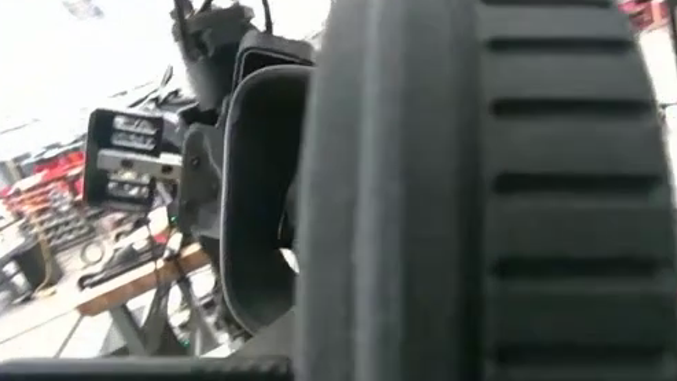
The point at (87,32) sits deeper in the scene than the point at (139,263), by 2.72 metres.
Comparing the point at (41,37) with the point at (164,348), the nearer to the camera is the point at (164,348).
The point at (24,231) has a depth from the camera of 5.02 metres.
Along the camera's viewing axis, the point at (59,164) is 4.91 metres out.
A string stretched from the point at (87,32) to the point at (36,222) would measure 2.10 metres.
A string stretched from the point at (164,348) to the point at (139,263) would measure 0.54 metres.
